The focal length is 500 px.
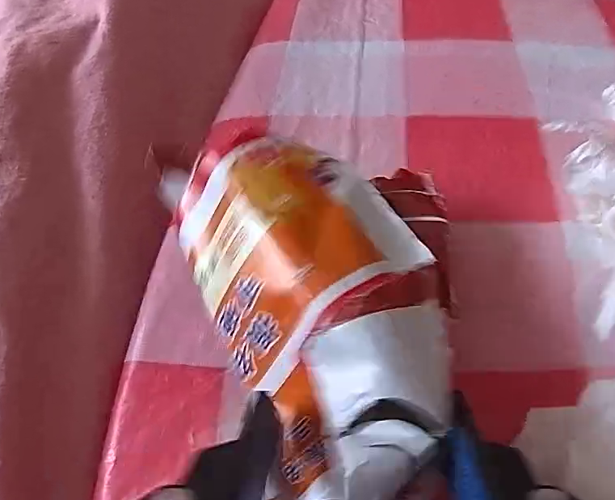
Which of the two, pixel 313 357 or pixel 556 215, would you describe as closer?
pixel 313 357

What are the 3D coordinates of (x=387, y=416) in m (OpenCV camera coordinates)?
(0.016, 0.034, 0.098)

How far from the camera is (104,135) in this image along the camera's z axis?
0.189 m

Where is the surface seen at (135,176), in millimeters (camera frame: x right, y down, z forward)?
(-69, -29, 189)

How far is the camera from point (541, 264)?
0.152 m

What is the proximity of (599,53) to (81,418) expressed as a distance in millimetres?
272

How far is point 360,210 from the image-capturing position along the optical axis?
0.386ft

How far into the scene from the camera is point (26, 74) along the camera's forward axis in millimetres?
193

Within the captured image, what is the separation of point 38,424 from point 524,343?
157mm

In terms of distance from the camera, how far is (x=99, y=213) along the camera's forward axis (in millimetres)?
177

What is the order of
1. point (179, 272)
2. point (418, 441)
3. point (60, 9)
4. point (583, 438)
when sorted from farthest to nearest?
point (60, 9) > point (179, 272) > point (583, 438) > point (418, 441)

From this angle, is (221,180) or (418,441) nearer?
(418,441)

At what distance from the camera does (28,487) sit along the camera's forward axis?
0.421 ft

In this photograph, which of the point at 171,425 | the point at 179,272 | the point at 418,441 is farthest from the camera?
the point at 179,272

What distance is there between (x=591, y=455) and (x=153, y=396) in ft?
0.447

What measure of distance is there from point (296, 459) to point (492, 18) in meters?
0.230

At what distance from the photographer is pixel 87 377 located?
153 mm

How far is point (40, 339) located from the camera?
15.1 cm

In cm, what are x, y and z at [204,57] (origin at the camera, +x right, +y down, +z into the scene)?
(-5.2, -9.5, 23.0)

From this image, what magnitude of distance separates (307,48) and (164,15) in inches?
2.98

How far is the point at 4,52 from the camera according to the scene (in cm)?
20.2

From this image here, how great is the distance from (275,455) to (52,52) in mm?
208
